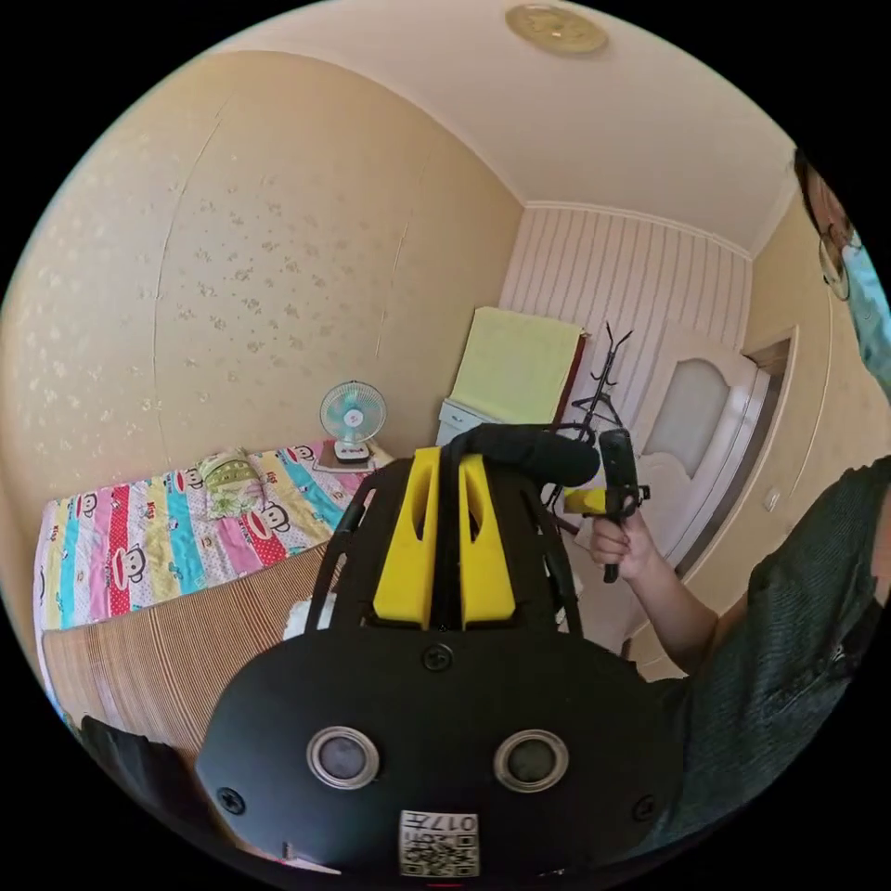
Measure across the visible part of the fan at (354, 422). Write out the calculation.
Real span ≈ 32.0 cm
Edges: (320, 409), (377, 432)
Apparent span = √((377 − 320)² + (432 − 409)²) = 61 px
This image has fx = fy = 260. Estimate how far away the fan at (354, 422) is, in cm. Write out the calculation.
Distance = focal length × real span / apparent span = 260 × 32.0 / 61 = 136.4 cm
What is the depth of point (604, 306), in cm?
162.9
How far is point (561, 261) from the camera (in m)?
1.709
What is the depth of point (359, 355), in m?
1.443
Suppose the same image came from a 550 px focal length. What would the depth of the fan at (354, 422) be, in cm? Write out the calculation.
Distance = focal length × real span / apparent span = 550 × 32.0 / 61 = 288.5 cm
